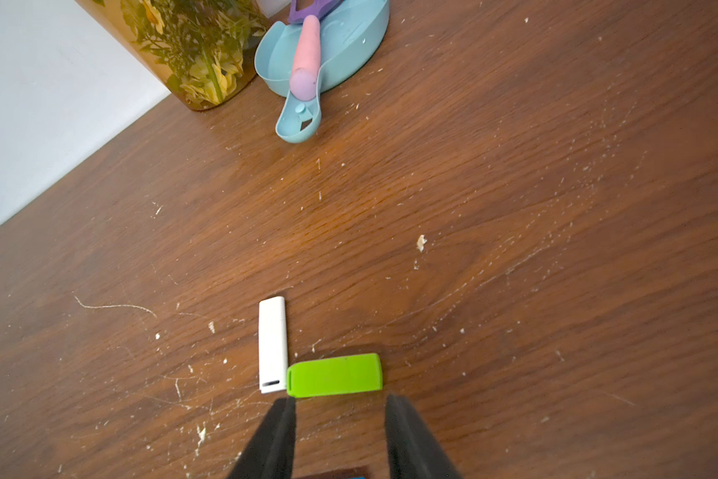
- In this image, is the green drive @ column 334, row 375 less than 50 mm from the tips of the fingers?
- no
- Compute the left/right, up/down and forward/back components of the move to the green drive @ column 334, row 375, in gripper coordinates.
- 3 mm to the right, then 46 mm down, then 56 mm forward
